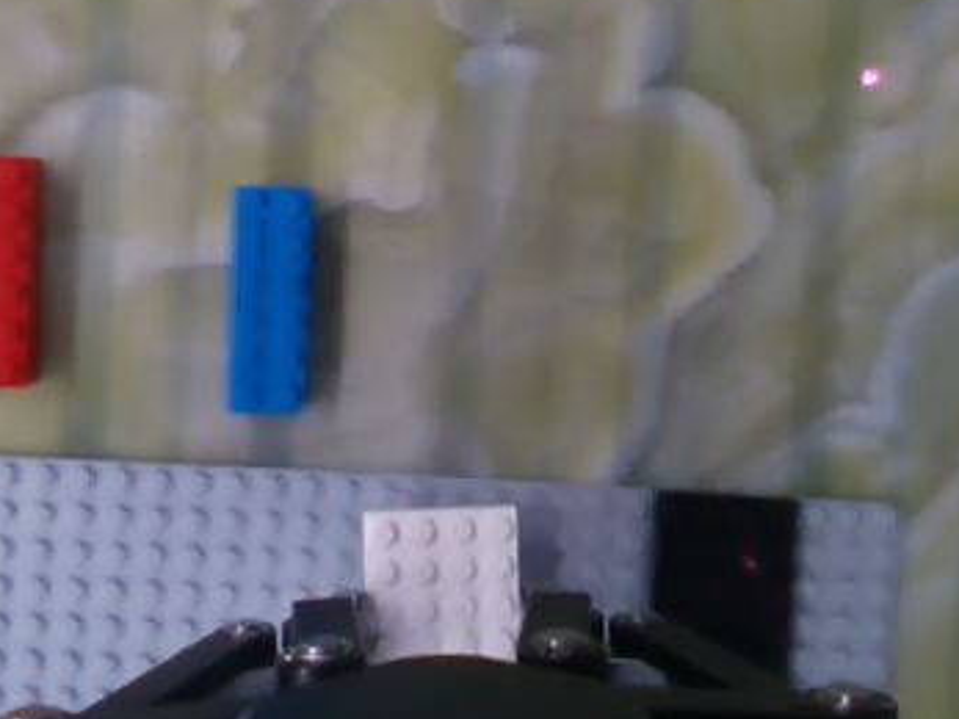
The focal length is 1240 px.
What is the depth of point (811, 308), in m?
0.276
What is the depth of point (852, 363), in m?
0.277
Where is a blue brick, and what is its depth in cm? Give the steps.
Pixel: (274, 208)
Edge pixels: (268, 414), (274, 190)
Span in pixels = sqrt((274 - 268)^2 + (414 - 190)^2) = 224 px
Real span: about 4.6 cm
Depth = focal length * real span / span in pixels = 1240 * 4.6 / 224 = 25.5 cm
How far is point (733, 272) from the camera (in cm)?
27.5
